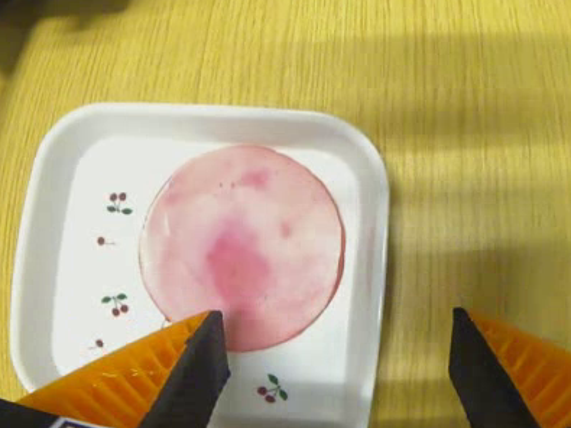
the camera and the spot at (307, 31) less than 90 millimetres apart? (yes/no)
No
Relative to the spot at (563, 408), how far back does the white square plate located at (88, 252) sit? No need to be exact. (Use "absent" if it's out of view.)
Roughly 102 millimetres
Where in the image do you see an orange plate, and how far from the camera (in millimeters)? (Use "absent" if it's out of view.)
absent
